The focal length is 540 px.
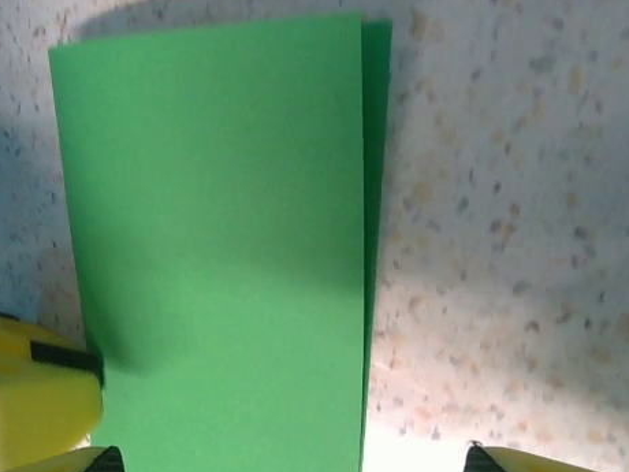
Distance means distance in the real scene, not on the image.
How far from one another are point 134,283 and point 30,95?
0.073m

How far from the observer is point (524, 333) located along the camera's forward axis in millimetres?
111

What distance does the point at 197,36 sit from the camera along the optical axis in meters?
0.139

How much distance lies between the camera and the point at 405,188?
0.120 m

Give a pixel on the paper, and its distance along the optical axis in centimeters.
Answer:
(222, 242), 14.2 centimeters

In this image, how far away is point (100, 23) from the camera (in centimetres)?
15.5

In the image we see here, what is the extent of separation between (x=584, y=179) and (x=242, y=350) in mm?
91

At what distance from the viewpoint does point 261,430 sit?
0.471 feet

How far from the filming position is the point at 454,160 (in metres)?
0.114

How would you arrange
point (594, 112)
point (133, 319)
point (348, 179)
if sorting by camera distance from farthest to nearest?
point (133, 319), point (348, 179), point (594, 112)

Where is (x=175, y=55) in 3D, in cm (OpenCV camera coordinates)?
(-3.7, -4.7, 14.2)

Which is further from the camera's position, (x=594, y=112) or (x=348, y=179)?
(x=348, y=179)

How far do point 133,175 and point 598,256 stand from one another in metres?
0.118

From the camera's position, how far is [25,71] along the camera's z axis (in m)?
0.171

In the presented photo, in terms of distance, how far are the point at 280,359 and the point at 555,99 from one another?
0.282 ft

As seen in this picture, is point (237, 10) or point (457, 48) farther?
point (237, 10)

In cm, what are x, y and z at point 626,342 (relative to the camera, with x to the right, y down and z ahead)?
(5.9, 2.0, 10.3)

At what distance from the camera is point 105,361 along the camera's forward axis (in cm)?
16.9
